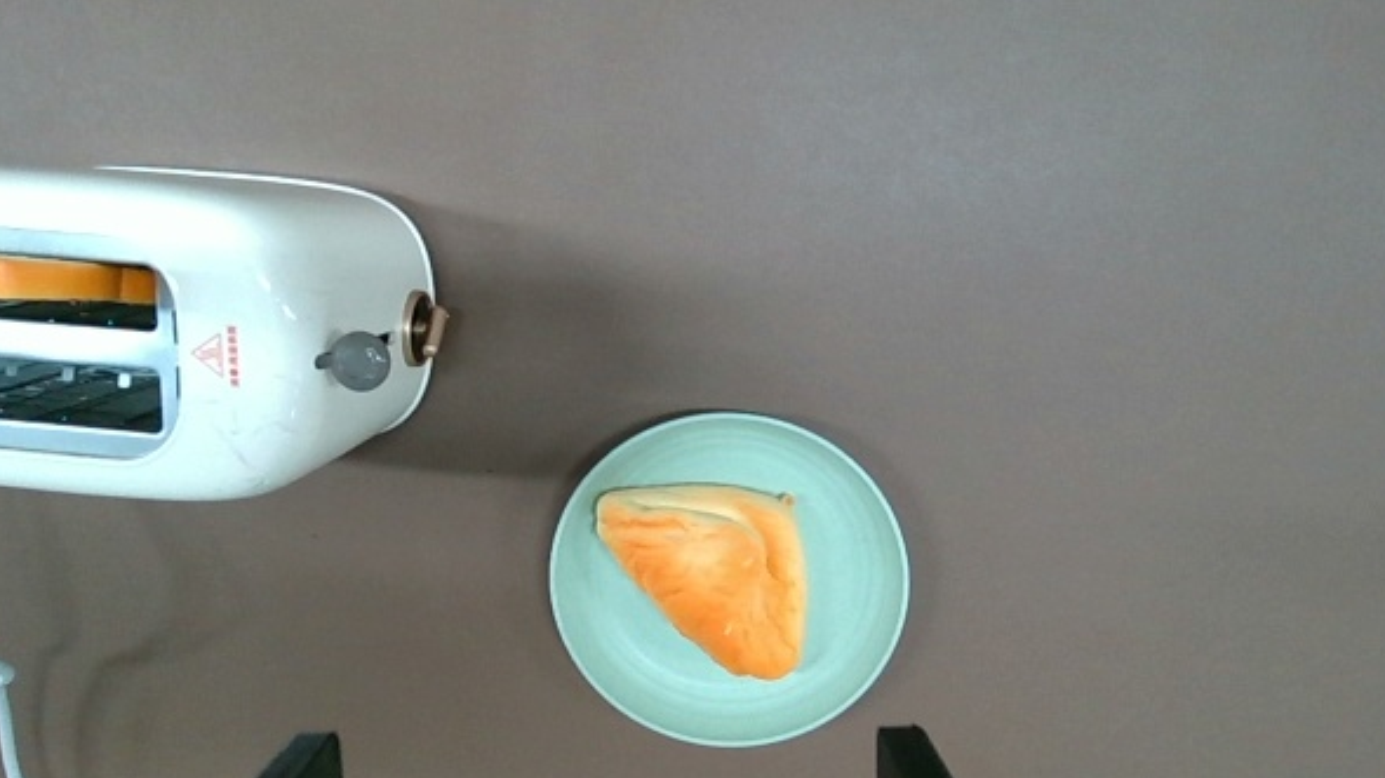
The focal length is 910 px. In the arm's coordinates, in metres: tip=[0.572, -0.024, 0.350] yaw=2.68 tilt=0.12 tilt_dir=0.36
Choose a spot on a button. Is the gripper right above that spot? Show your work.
Button: pixel (358, 358)
Spot straight below the gripper: (713, 370)
Offset right in the picture ~ -0.134 m
Offset up in the picture ~ 0.032 m
Picture right, in the arm's axes = (cos(yaw), sin(yaw)) = (cos(2.68), sin(2.68)) = (-0.895, 0.445)
Picture up, in the arm's axes = (-sin(yaw), cos(yaw)) = (-0.445, -0.895)
Move = offset right * picture right + offset up * picture up = -0.134 * (-0.895, 0.445) + 0.032 * (-0.445, -0.895) = (0.106, -0.088) m
Goal = tip + move = (0.572, -0.024) + (0.106, -0.088) = (0.678, -0.112) m
Length of the move = sqrt(0.106**2 + (-0.088)**2) = 0.138 m
Lined up (within 0.02 m)? 0.138 >= 0.02, so no
